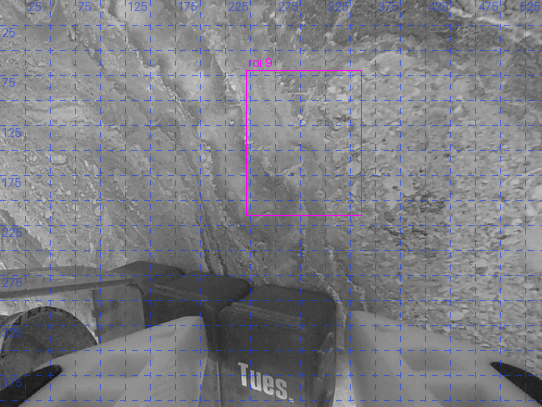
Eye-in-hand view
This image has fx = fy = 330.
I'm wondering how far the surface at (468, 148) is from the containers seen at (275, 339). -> 66 mm
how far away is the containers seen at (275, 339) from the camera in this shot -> 83 mm
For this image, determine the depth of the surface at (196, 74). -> 108 mm
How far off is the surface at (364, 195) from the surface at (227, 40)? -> 63 mm
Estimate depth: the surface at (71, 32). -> 132 mm
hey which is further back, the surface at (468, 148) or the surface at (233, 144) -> the surface at (233, 144)
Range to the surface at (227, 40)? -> 101 mm
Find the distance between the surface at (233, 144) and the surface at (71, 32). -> 89 mm
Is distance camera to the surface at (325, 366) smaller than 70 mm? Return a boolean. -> false
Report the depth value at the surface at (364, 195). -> 90 mm
